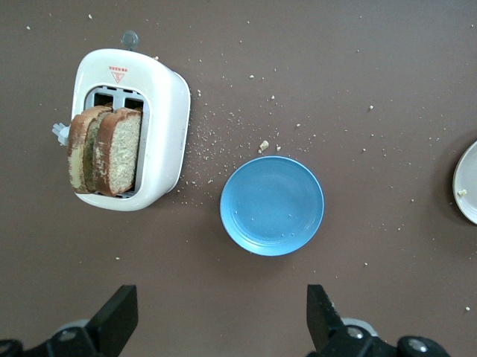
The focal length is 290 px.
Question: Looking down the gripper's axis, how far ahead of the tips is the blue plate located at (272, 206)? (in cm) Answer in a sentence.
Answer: The gripper's remaining advance to be level with the blue plate is 40.2 cm.

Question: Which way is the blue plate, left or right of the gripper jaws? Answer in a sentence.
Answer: To bring the tool in line with the blue plate, nudge it right.

